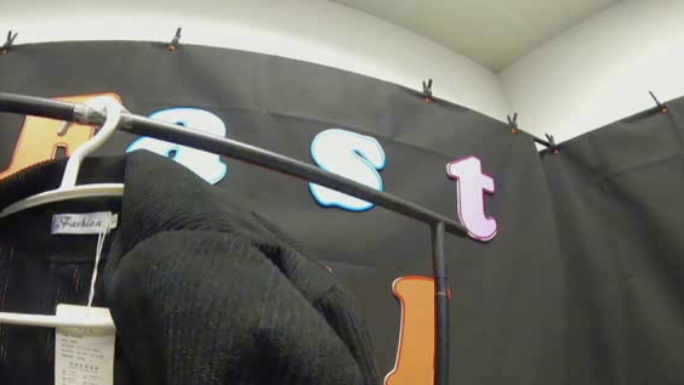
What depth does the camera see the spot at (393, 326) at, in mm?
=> 815 mm
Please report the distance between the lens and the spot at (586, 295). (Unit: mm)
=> 1080 mm
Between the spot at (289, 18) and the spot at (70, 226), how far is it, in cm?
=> 176.6 cm
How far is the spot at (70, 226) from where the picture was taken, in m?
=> 0.229 m
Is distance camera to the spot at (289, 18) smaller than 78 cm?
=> No
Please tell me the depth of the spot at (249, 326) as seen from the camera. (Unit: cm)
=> 10.1 cm
